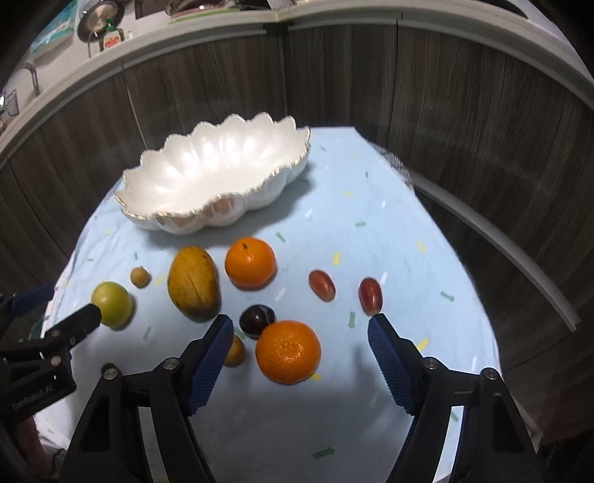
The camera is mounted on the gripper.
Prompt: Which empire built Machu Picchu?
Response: The Inca Empire

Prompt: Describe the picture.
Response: A black robot gripper reaches over a table with a light blue cloth, where various fruits lie in front of a white scalloped bowl in a kitchen.

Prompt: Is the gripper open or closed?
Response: It is open.

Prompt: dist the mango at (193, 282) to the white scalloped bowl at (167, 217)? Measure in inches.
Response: Estimated: 2.6 inches.

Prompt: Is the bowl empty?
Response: Yes, the bowl looks empty.

